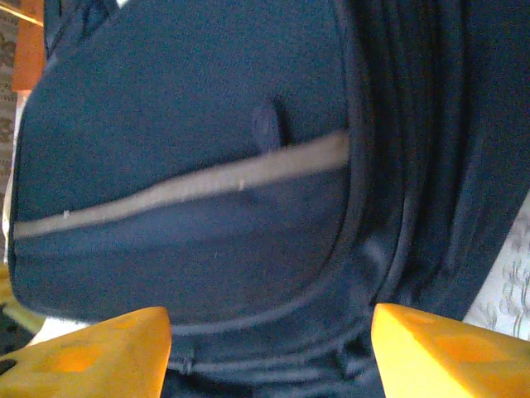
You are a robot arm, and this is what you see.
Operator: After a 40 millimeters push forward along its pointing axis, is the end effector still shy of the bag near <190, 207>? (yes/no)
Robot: Yes.
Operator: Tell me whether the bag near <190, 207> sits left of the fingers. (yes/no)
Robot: Yes.
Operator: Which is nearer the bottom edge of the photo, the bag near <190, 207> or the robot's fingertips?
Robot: The robot's fingertips.
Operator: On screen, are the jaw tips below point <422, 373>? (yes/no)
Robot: No.
